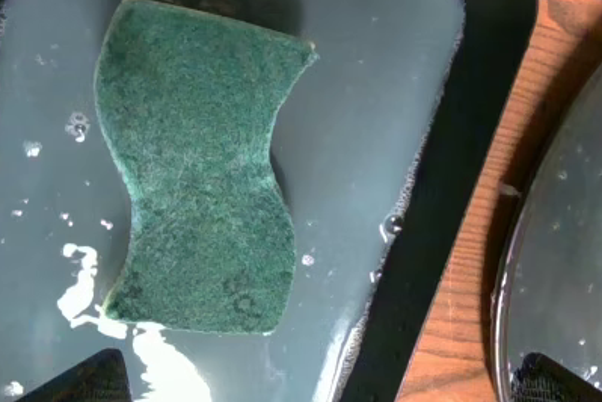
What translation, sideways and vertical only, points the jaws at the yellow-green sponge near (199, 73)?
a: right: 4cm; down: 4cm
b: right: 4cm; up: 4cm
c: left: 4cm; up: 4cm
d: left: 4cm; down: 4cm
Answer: c
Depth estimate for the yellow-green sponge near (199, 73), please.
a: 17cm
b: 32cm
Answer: a
